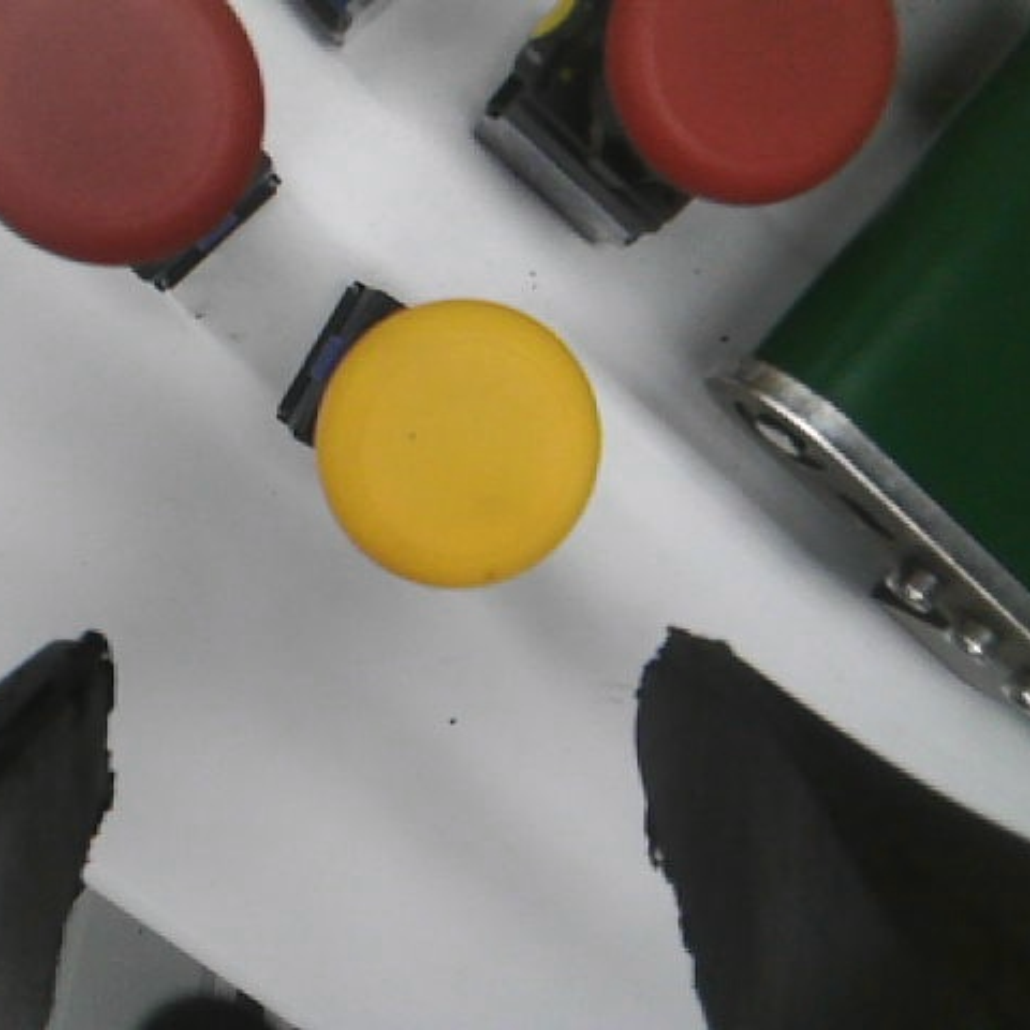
On the screen, which way vertically is the red button located at [104, 119] from the yellow button located at [460, 428]? Up or down?
up
quick one: does the yellow button located at [460, 428] move right or left to get to the red button located at [104, 119]?
left
Would the yellow button located at [460, 428] be too wide for fingers opened to 2 centimetres?
Yes.
